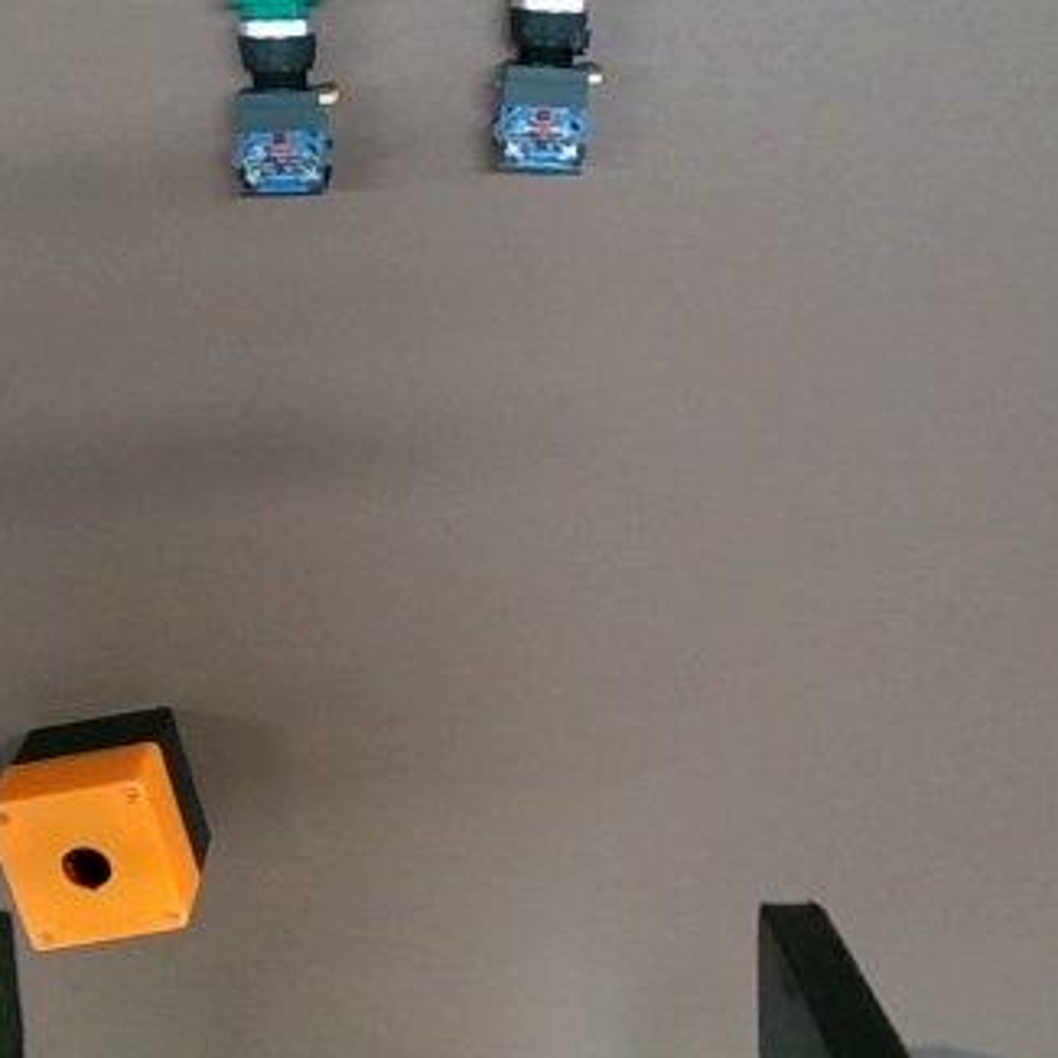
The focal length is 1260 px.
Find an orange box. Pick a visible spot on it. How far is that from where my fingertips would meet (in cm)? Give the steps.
Where the fingertips would meet: pixel (390, 929), depth ≈ 16.4 cm
Orange box: pixel (92, 815), depth ≈ 54.3 cm
Forward = object depth - fingertip depth = 54.3 - 16.4 = 37.9 cm
Right of the fingertips ≈ -15.4 cm
Down from the fingertips ≈ 8.9 cm
Distance = √(forward² + right² + down²) = √(37.9² + (-15.4)² + 8.9²) = 41.9 cm
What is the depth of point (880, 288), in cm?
53.4
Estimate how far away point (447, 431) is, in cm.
55.3
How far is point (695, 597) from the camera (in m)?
0.58
